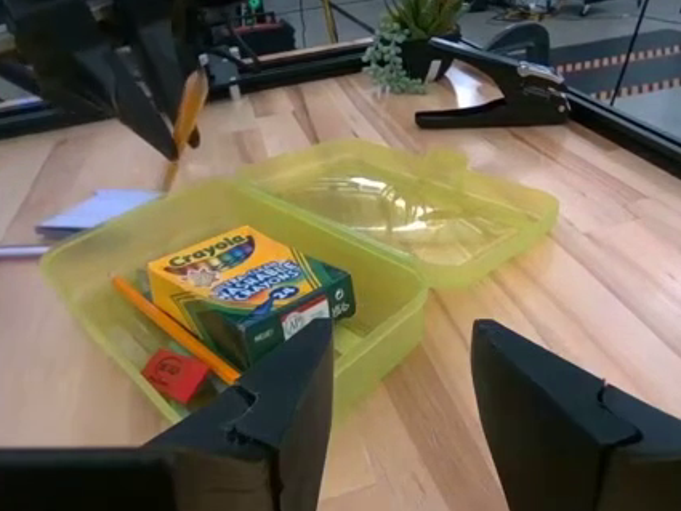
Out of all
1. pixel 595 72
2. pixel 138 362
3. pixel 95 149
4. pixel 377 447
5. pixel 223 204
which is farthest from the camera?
pixel 595 72

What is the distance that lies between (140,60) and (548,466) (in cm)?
25.4

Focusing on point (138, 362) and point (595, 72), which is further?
point (595, 72)

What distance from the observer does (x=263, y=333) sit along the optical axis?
0.851 feet

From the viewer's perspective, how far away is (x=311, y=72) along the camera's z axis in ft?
2.25

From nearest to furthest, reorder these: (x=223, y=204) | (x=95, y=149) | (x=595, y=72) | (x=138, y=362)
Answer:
(x=138, y=362) < (x=223, y=204) < (x=95, y=149) < (x=595, y=72)

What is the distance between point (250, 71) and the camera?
68.2 centimetres

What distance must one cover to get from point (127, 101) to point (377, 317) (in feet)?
0.56

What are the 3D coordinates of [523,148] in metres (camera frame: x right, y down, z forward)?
(0.165, -0.097, 0.458)

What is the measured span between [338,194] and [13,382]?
0.824ft

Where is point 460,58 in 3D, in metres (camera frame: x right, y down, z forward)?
(0.118, -0.194, 0.501)

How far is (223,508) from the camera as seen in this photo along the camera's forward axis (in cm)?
4.4

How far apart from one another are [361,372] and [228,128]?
40.7 centimetres

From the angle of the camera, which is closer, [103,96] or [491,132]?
[103,96]

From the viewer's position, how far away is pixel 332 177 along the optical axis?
44.4cm

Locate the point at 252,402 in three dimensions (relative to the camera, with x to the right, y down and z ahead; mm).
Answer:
(-11, 19, 69)

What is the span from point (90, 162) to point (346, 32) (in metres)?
3.12

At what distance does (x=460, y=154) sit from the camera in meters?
0.42

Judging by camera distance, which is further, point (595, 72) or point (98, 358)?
point (595, 72)

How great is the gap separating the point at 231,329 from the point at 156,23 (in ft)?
0.50

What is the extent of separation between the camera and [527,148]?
0.46 meters

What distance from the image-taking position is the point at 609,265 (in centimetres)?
31.3

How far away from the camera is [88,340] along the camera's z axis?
1.037 ft
